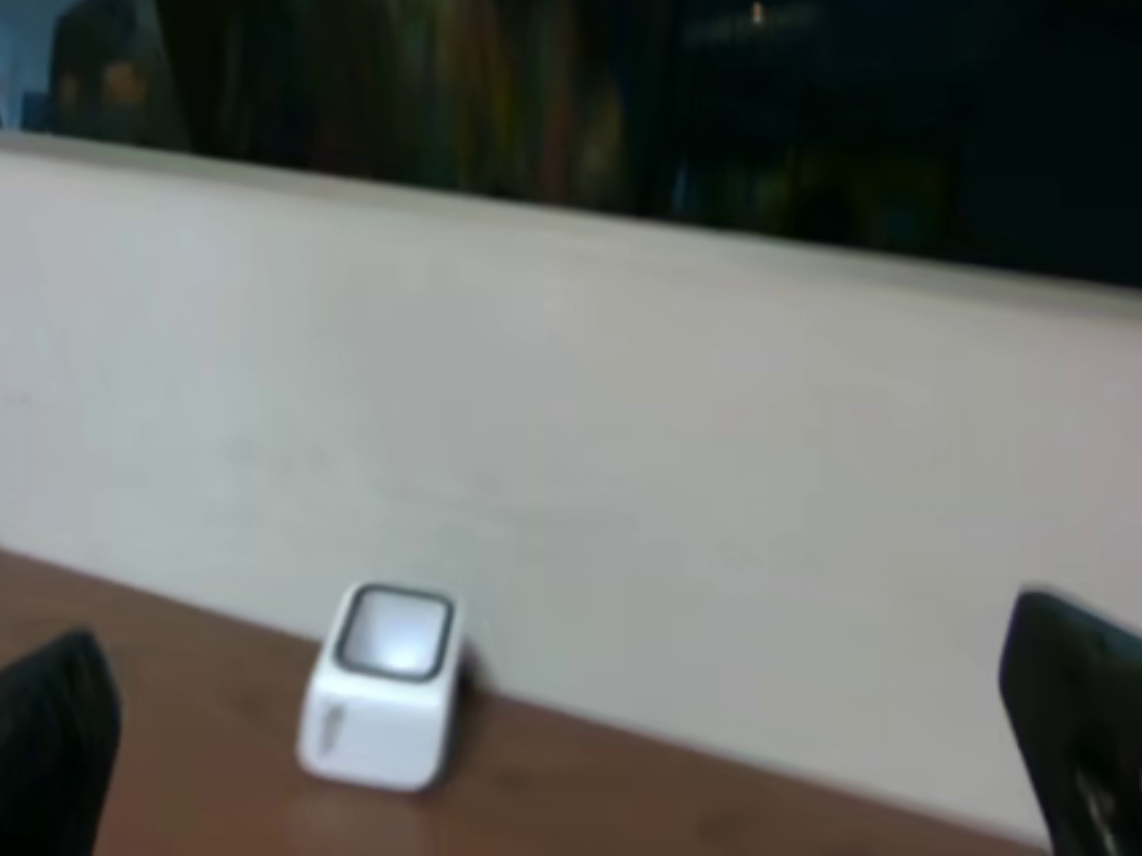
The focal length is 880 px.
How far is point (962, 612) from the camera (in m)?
0.569
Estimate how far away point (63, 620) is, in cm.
67.0
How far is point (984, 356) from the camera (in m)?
0.558
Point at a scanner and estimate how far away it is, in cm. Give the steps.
Location: (381, 690)
Opposite edges: (366, 784), (402, 588)
Apparent size = sqrt((402 - 366)^2 + (784 - 588)^2) = 199 px
Actual size ≈ 12.8 cm
Depth = focal length * actual size / apparent size = 880 * 12.8 / 199 = 56.6 cm
